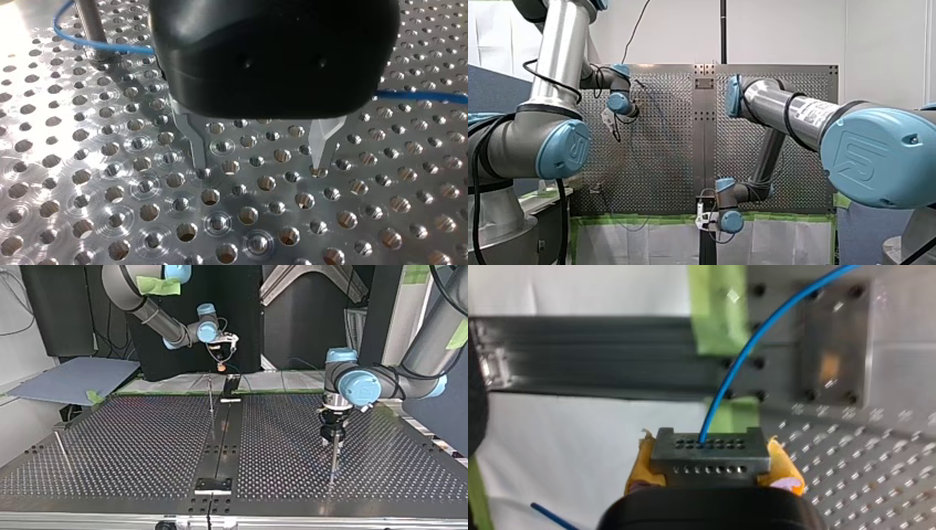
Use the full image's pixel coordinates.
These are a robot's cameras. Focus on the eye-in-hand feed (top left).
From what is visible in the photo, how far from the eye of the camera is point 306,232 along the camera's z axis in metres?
0.149

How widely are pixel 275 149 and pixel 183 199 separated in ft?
0.182

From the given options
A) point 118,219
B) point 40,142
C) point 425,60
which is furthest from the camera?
point 425,60

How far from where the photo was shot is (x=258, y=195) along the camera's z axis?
0.161m

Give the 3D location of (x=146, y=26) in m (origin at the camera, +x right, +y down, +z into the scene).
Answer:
(-0.069, -0.088, 0.254)

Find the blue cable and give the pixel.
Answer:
(114, 48)

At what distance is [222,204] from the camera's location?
0.157 m

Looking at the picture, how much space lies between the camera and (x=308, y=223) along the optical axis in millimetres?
152

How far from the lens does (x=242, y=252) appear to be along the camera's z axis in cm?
14.2

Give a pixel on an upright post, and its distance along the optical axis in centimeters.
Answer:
[89, 21], 20.5 centimeters

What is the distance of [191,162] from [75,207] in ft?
0.186

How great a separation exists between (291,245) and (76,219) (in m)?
0.096

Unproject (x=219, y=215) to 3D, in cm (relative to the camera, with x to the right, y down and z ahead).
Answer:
(-0.9, 3.3, 15.3)

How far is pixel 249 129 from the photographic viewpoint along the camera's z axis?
0.617 ft

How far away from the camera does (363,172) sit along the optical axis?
6.74 inches

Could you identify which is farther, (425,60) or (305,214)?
(425,60)

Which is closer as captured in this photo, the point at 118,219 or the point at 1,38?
the point at 118,219

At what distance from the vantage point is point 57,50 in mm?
232

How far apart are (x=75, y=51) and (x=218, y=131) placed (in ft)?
0.401
